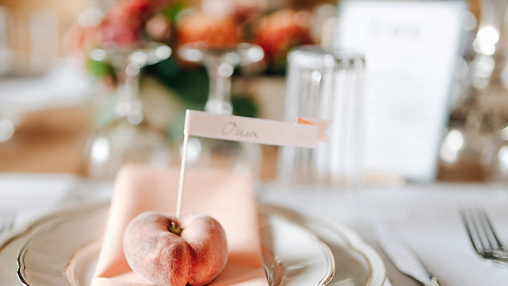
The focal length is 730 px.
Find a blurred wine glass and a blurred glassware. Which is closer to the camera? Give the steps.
Blurred wine glass: at (127, 114), depth ≈ 83.4 cm
Blurred glassware: at (326, 101), depth ≈ 71.0 cm
Depths: 71.0 < 83.4
Answer: blurred glassware
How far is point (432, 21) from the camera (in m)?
0.772
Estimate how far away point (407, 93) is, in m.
0.800
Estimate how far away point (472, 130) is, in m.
1.005
